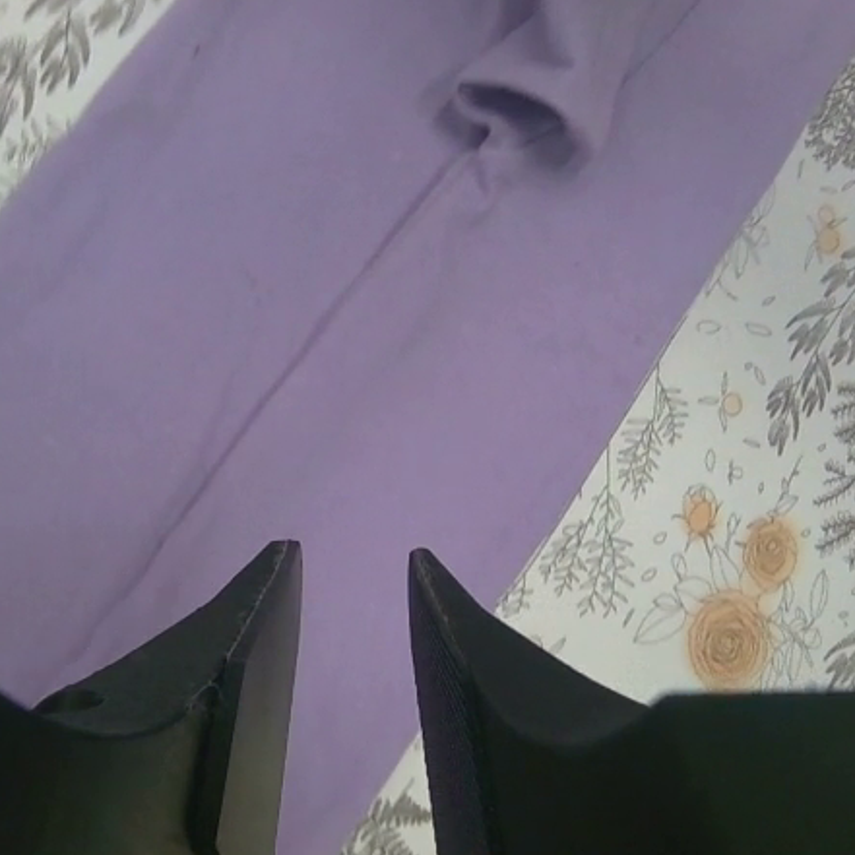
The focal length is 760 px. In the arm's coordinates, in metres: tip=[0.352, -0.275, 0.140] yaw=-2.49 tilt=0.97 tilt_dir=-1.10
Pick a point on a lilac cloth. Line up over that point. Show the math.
Lilac cloth: at (268, 309)
Spot straight below the gripper: (264, 545)
Offset right in the picture ≈ 0.000 m
Offset up in the picture ≈ 0.083 m
Picture right, in the arm's axes = (cos(yaw), sin(yaw)) = (cos(-2.49), sin(-2.49)) = (-0.795, -0.606)
Picture up, in the arm's axes = (-sin(yaw), cos(yaw)) = (0.606, -0.795)
Move = offset right · picture right + offset up · picture up = 0.000 · (-0.795, -0.606) + 0.083 · (0.606, -0.795) = (0.050, -0.066) m
Goal = tip + move = (0.352, -0.275) + (0.050, -0.066) = (0.402, -0.341) m
Length of the move = √(0.050² + (-0.066)²) = 0.083 m
Lined up before the move (within 0.02 m)? 0.083 ≥ 0.02, so no
